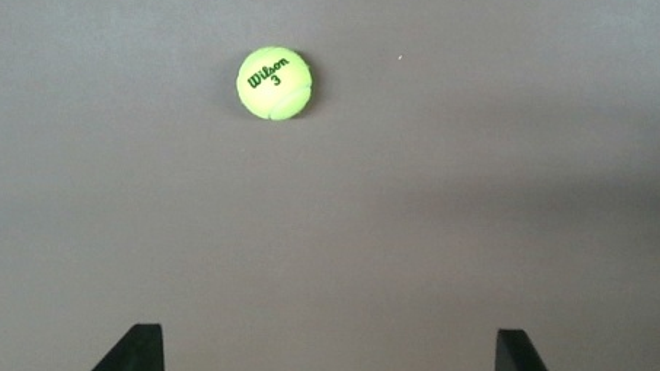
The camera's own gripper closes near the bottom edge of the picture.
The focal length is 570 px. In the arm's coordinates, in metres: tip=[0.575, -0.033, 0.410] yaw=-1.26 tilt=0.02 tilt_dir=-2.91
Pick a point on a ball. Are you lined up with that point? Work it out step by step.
Ball: pixel (273, 83)
Going straight down, the gripper lands at: (356, 163)
Error right in the image ≈ -0.071 m
Error up in the image ≈ 0.082 m
Image right, in the arm's axes = (cos(yaw), sin(yaw)) = (cos(-1.26), sin(-1.26)) = (0.306, -0.952)
Image up, in the arm's axes = (-sin(yaw), cos(yaw)) = (0.952, 0.306)
Move = error right × image right + error up × image up = -0.071 × (0.306, -0.952) + 0.082 × (0.952, 0.306) = (0.056, 0.093) m
Goal = tip + move = (0.575, -0.033) + (0.056, 0.093) = (0.631, 0.060) m
Length of the move = √(0.056² + 0.093²) = 0.109 m
Lined up (within 0.02 m)? 0.109 ≥ 0.02, so no
